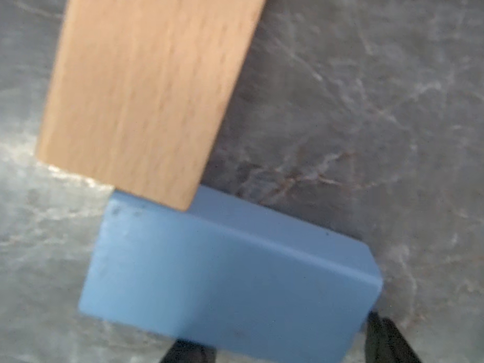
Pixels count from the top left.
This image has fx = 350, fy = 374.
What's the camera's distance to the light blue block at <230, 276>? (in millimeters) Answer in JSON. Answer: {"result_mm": 74}
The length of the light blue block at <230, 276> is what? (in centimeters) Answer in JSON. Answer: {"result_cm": 6.0}
